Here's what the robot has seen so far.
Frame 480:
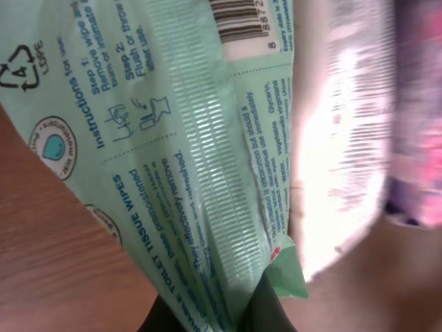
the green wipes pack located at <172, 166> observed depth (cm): 7.5
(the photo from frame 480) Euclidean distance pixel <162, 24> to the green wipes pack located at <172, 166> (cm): 3.9
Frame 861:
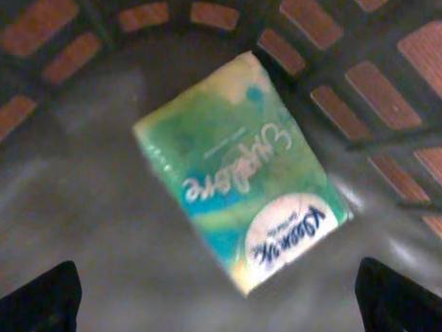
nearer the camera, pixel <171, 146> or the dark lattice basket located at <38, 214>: pixel <171, 146>
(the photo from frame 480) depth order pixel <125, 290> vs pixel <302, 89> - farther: pixel <125, 290>
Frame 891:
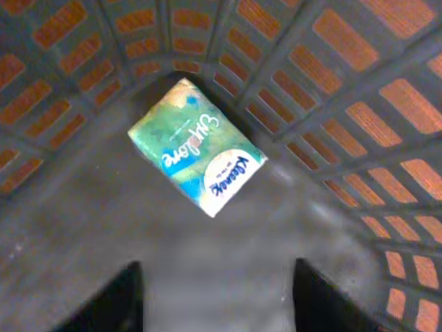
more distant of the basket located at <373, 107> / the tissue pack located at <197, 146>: tissue pack
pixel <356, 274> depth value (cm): 22.1
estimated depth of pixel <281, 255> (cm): 21.7
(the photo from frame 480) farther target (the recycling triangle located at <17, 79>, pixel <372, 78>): pixel <372, 78>
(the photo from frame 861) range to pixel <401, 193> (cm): 13.1
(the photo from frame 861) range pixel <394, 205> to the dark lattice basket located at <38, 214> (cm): 15.3
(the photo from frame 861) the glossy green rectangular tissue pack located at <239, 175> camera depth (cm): 10.7
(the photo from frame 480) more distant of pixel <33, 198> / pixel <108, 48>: pixel <33, 198>
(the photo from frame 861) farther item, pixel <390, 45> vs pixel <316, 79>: pixel <316, 79>
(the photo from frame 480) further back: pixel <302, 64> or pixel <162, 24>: pixel <302, 64>
